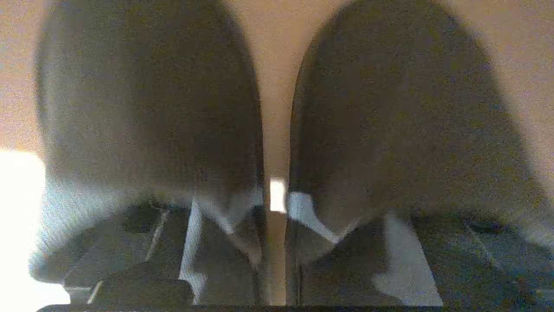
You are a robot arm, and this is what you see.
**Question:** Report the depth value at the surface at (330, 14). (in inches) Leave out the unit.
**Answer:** 5.1

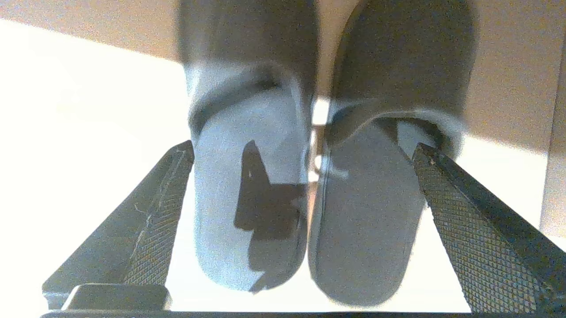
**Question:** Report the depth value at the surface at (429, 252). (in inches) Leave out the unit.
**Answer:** 11.3

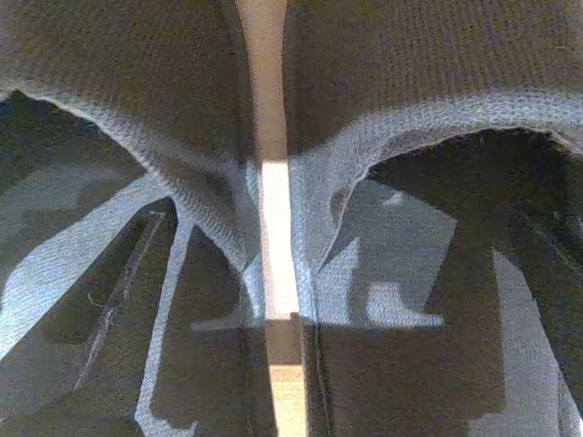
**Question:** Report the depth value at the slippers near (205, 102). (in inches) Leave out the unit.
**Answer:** 5.2

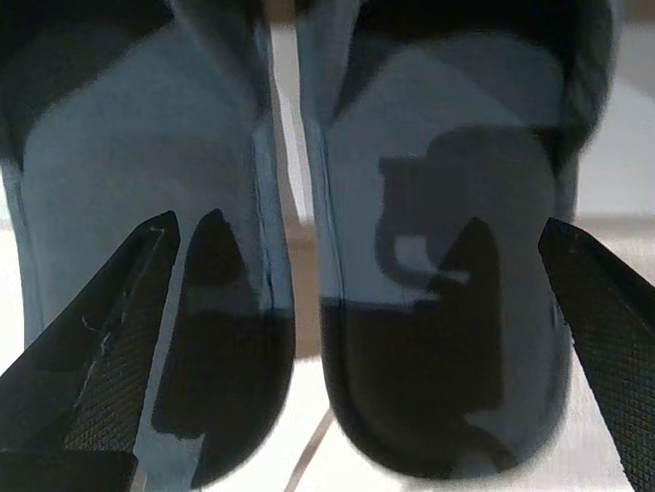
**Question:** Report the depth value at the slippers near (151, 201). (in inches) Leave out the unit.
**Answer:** 5.1

